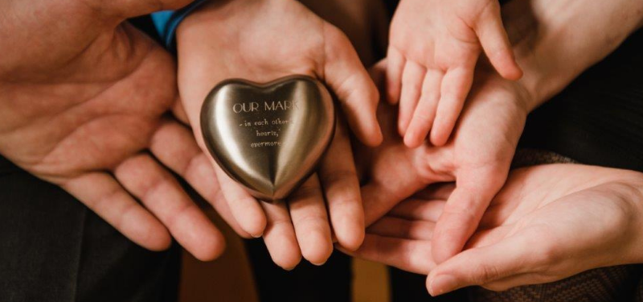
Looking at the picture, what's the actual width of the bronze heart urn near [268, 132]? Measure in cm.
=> 7.0 centimetres.
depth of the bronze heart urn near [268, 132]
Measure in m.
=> 0.396 metres.
